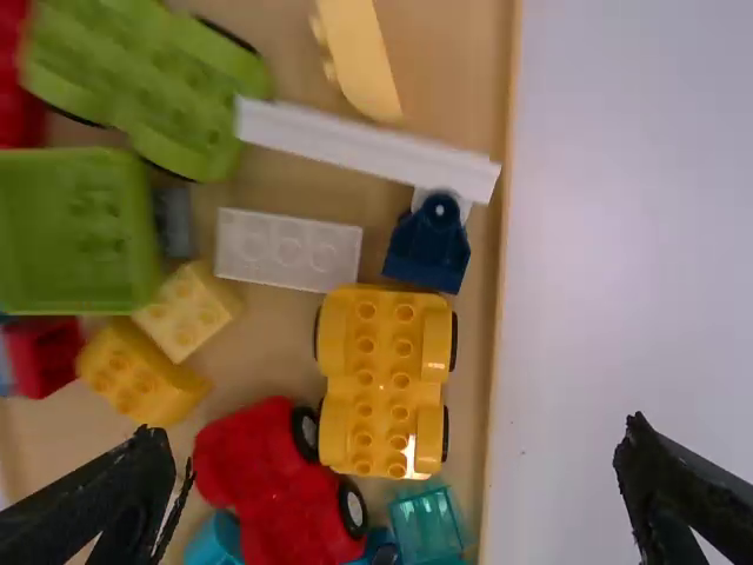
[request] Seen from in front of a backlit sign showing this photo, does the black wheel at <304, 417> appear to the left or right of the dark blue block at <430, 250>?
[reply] Left.
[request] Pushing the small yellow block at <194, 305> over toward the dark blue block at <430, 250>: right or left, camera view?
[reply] Right.
